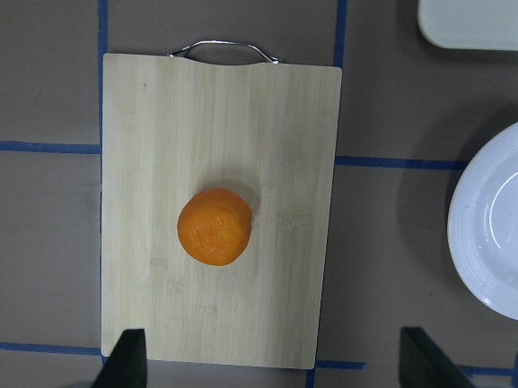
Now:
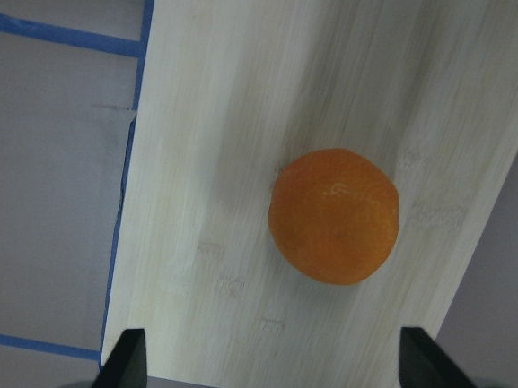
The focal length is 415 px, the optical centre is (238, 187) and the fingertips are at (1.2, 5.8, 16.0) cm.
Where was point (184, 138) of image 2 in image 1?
[131, 196]
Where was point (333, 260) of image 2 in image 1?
[210, 249]
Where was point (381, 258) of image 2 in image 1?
[236, 244]
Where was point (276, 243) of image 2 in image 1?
[184, 248]
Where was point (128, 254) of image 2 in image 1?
[108, 273]
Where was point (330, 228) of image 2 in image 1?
[204, 232]
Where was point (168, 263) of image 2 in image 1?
[134, 276]
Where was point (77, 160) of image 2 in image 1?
[72, 219]
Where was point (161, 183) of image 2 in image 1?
[121, 225]
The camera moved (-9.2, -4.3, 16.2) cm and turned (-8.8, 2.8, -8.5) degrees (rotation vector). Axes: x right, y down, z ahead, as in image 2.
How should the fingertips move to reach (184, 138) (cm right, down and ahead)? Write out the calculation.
Same point in image 1: (131, 196)
Lens distortion: small
Corrected for the turn = (131, 196) rotated by (8.8, -2.8, 8.5) degrees = (112, 114)
Shift in x = 112 − 184 = -72 px
Pixels from centre = 112 − 238 = -126 px
Depth = (focal length × move right − pixels from centre × move ahead) ÷ shift = (415 × (-9.2) − (-126) × 16.2) ÷ (-72) = (-3818 − (-2041.2)) ÷ (-72) = -1776.8 ÷ (-72) = 24.7 cm
Right of the camera = (x − centre x) × depth ÷ focal length = (184 − 238) × 24.7 ÷ 415 = -3.2 cm
Down from the camera = (y − centre y) × depth ÷ focal length = (138 − 187) × 24.7 ÷ 415 = -2.9 cm
Offset = (right, down, depth) − fingertips = (-3.2, -2.9, 24.7) − (1.2, 5.8, 16.0) = (-4.4, -8.7, 8.7) cm
Between the fingers? no
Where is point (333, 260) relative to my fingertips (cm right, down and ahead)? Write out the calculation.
Same point in image 1: (210, 249)
Lens distortion: small
Corrected for the turn = (210, 249) rotated by (8.8, -2.8, 8.5) degrees = (186, 179)
Shift in x = 186 − 333 = -147 px
Pixels from centre = 186 − 238 = -52 px
Depth = (focal length × move right − pixels from centre × move ahead) ÷ shift = (415 × (-9.2) − (-52) × 16.2) ÷ (-147) = (-3818 − (-842.4)) ÷ (-147) = -2975.6 ÷ (-147) = 20.2 cm
Right of the camera = (x − centre x) × depth ÷ focal length = (333 − 238) × 20.2 ÷ 415 = 4.6 cm
Down from the camera = (y − centre y) × depth ÷ focal length = (260 − 187) × 20.2 ÷ 415 = 3.6 cm
Offset = (right, down, depth) − fingertips = (4.6, 3.6, 20.2) − (1.2, 5.8, 16.0) = (3.4, -2.2, 4.2) cm
Between the fingers? no
